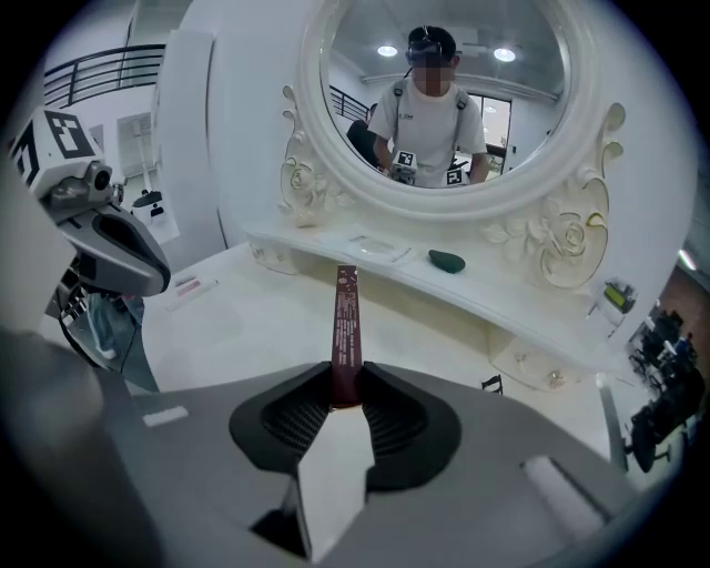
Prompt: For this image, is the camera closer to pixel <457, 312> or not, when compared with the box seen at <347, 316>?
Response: no

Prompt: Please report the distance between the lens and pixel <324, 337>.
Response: 22.9 centimetres

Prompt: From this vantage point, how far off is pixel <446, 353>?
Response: 20.9 centimetres

